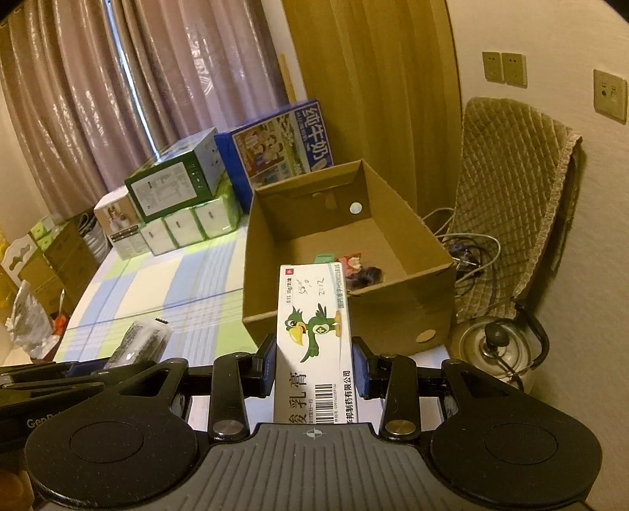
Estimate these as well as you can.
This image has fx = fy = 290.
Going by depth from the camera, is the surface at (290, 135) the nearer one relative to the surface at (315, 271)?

no

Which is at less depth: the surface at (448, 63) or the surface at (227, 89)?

the surface at (448, 63)

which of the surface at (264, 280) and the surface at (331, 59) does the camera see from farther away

the surface at (331, 59)

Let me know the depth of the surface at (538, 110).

452 millimetres

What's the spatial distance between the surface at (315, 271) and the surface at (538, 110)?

702 millimetres

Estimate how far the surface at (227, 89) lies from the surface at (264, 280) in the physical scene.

1417 millimetres

